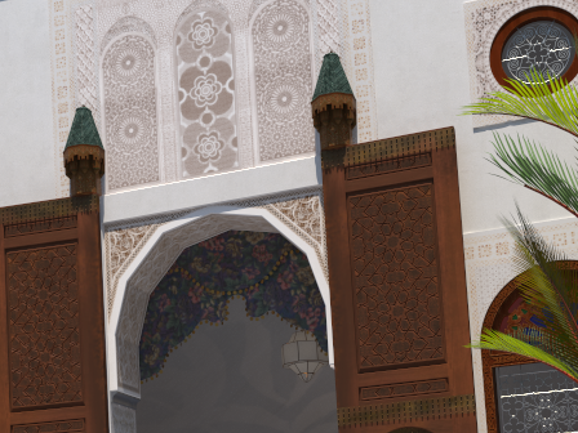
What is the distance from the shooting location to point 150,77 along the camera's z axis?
5.53 meters

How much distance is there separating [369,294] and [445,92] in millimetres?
923

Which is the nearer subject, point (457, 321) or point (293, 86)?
point (457, 321)

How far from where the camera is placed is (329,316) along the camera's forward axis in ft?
16.2

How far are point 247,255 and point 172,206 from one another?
43 cm

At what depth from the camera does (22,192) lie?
18.3ft

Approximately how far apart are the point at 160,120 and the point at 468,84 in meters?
1.41

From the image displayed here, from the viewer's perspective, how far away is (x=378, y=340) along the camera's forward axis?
478cm

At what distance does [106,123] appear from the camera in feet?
18.2

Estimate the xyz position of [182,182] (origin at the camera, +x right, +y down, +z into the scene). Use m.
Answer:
(-0.49, -0.15, 5.32)

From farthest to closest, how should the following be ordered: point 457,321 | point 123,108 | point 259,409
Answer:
point 259,409, point 123,108, point 457,321

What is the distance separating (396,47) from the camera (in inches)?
205

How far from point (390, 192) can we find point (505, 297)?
26.0 inches

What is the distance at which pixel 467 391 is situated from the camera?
461cm

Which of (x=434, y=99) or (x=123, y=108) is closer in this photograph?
(x=434, y=99)

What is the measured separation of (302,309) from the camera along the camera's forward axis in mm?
5283

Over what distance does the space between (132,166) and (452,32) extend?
60.7 inches

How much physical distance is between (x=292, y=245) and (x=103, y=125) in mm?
1065

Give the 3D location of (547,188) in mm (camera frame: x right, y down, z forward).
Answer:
(812, -77, 3719)

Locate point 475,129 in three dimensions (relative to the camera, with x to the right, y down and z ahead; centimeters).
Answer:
(78, -35, 499)

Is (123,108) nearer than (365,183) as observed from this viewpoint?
No

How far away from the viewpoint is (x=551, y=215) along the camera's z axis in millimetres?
4792

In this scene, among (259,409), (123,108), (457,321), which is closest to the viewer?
(457,321)
